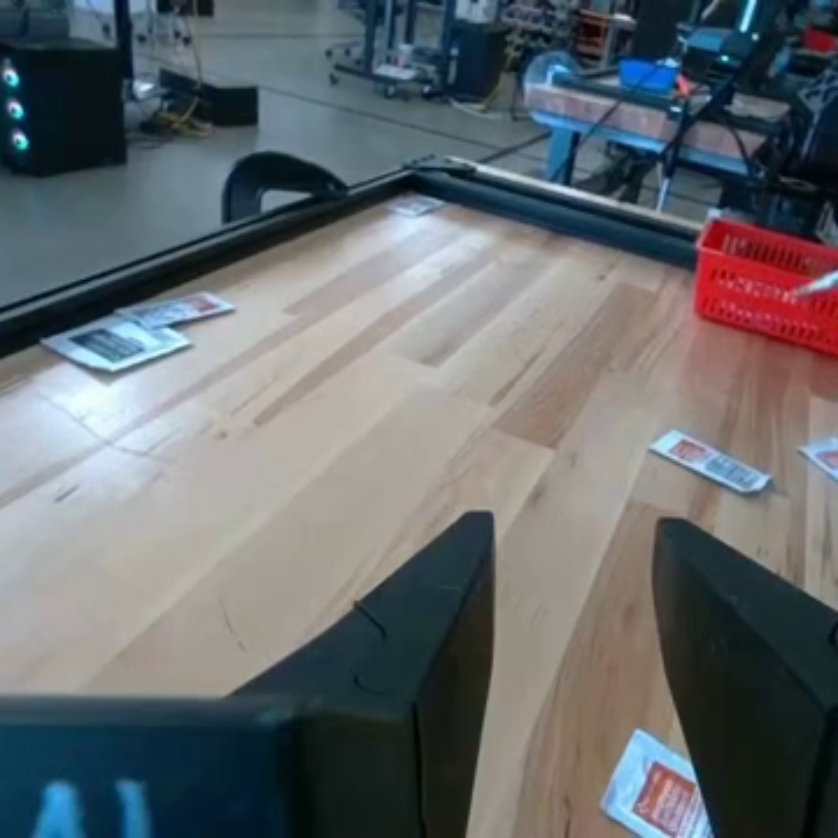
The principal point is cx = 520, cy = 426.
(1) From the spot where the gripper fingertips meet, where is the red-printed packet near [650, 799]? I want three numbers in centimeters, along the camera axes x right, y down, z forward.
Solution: (3.1, 10.0, 13.0)
